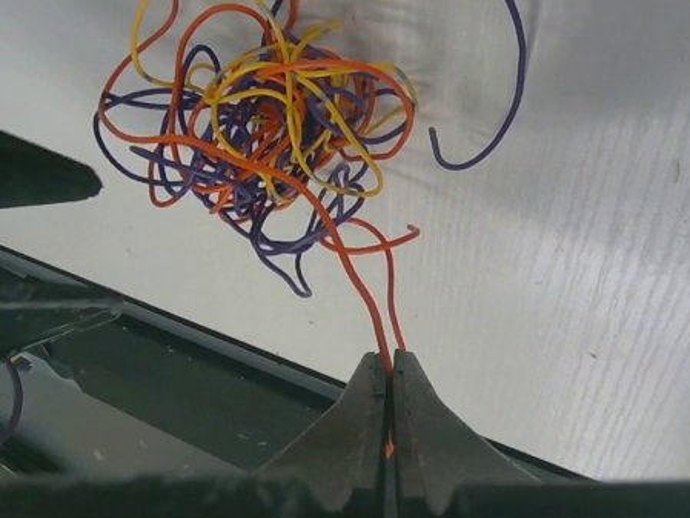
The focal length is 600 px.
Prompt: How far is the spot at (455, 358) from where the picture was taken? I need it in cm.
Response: 26.7 cm

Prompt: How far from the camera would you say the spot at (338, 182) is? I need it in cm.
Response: 22.0 cm

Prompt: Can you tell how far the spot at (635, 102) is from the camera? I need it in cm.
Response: 15.6 cm

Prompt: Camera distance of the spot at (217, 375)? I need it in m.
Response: 0.381 m

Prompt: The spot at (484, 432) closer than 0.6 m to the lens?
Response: yes

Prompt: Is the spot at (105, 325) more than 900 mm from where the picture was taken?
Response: no

